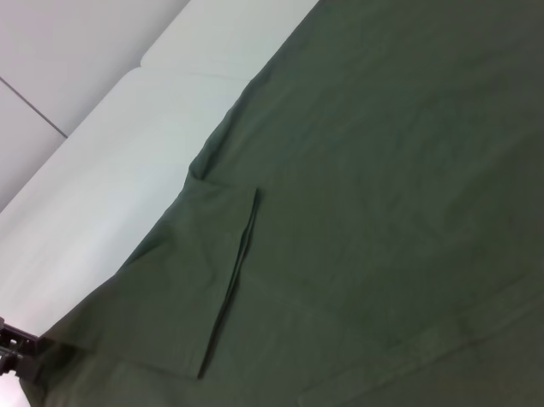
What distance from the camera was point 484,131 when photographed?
0.405 meters

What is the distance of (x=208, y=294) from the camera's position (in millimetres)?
450

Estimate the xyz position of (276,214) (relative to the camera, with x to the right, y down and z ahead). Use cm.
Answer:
(0.4, 1.0, 46.9)

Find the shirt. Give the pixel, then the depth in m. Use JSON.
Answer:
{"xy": [392, 170], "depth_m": 0.429}

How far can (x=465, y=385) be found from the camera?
30.3 cm

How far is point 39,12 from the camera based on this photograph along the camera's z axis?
2.491ft

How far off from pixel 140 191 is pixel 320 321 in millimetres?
323

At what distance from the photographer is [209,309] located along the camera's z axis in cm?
43.9

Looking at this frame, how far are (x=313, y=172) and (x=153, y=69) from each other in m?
0.431

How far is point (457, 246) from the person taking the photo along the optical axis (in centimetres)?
35.8

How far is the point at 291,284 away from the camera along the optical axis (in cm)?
41.2

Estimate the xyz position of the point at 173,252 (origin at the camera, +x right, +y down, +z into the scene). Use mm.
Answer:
(-95, 48, 504)

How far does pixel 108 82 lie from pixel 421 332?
2.284ft

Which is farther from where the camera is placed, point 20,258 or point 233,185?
point 20,258

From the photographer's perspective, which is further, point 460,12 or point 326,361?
point 460,12

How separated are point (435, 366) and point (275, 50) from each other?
1.478 ft

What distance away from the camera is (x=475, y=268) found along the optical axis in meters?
0.341

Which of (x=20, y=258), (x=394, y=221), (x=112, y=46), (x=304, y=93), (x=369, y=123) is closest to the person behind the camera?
(x=394, y=221)
